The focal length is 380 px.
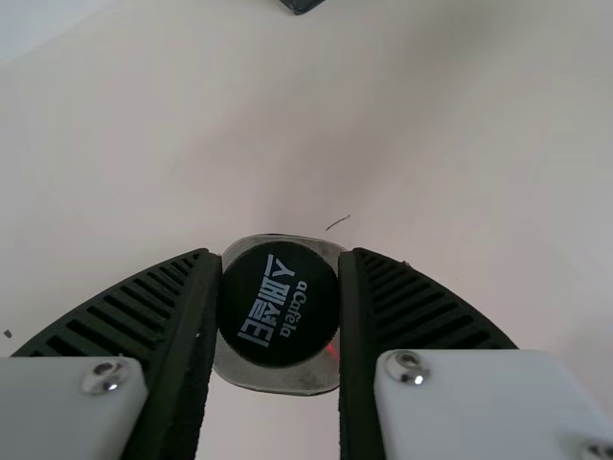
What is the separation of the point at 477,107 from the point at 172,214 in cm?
27.7

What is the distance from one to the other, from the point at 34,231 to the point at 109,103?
12.5cm

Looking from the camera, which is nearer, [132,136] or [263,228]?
[263,228]

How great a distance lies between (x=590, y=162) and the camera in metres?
0.313

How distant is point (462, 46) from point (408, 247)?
0.683 feet

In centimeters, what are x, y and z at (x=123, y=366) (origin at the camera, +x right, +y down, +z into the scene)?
(-3.3, 2.6, 6.7)

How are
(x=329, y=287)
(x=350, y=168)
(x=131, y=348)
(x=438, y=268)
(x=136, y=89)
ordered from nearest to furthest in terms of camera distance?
(x=131, y=348)
(x=329, y=287)
(x=438, y=268)
(x=350, y=168)
(x=136, y=89)

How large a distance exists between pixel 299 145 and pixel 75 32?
0.809ft

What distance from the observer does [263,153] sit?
31.4 centimetres

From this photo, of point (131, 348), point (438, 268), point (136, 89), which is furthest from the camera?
point (136, 89)

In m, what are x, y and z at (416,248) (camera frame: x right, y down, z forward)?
(0.085, 0.019, 0.289)

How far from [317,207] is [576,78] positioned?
0.891ft

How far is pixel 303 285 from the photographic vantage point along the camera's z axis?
0.372ft

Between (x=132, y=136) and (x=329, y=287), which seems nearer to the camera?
(x=329, y=287)

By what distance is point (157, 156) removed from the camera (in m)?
0.313

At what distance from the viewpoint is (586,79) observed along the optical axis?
0.340 metres

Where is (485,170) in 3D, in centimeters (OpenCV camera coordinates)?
(14.9, -4.5, 31.1)

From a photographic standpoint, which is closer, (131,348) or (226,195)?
(131,348)

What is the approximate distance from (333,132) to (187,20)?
186mm

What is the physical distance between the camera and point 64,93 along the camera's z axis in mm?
331

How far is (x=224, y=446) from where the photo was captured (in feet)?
0.808

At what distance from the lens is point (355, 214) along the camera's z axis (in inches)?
11.72

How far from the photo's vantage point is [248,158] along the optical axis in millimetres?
313
